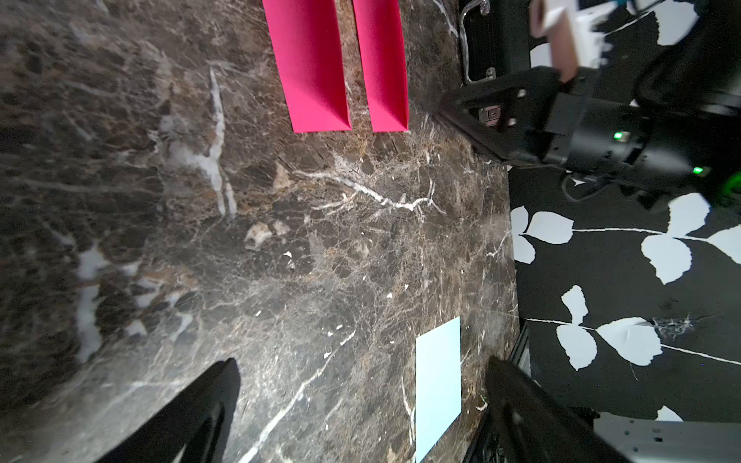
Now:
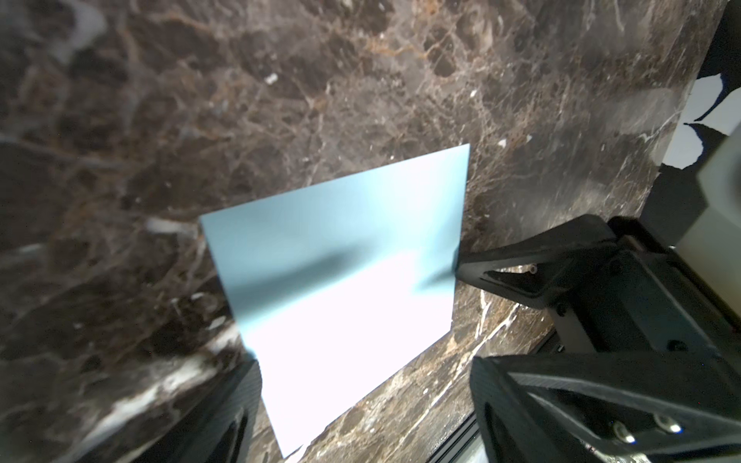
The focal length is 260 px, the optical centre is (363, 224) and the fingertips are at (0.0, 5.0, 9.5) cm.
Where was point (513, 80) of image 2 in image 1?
[386, 262]
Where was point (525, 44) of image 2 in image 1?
[387, 244]
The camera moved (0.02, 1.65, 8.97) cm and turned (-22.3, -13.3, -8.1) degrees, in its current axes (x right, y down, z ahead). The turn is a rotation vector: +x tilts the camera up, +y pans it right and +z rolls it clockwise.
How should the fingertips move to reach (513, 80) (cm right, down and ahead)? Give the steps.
Same point in image 1: (386, 262)
Lens distortion: small, but non-square pixels can throw off triangulation
Depth ≈ 13.1 cm
Right of the camera ≈ 7.6 cm
Down from the camera ≈ -6.8 cm
From the fingertips = (right, down, depth) − fingertips = (7.6, -6.8, 13.1) − (0.0, 5.0, 9.5) = (7.6, -11.8, 3.6) cm
Between the fingers? no
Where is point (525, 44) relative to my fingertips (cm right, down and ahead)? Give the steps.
Same point in image 1: (387, 244)
Lens distortion: small, but non-square pixels can throw off triangulation
Depth ≈ 12.7 cm
Right of the camera ≈ 7.9 cm
Down from the camera ≈ -8.3 cm
From the fingertips = (right, down, depth) − fingertips = (7.9, -8.3, 12.7) − (0.0, 5.0, 9.5) = (7.9, -13.3, 3.2) cm
Between the fingers? no
